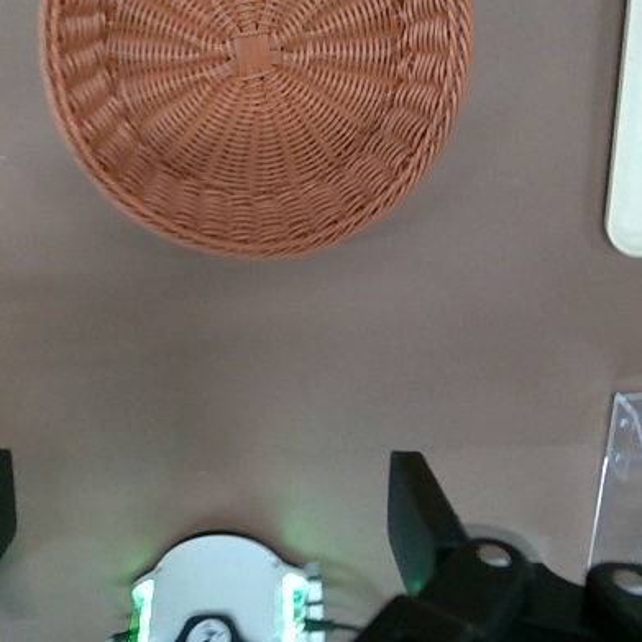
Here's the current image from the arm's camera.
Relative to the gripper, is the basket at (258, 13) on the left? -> no
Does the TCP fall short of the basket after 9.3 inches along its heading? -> yes
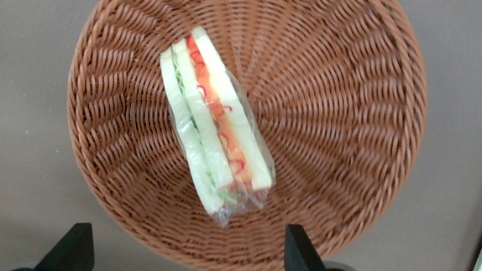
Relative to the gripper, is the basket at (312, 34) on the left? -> no
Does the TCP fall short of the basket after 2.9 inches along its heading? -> yes
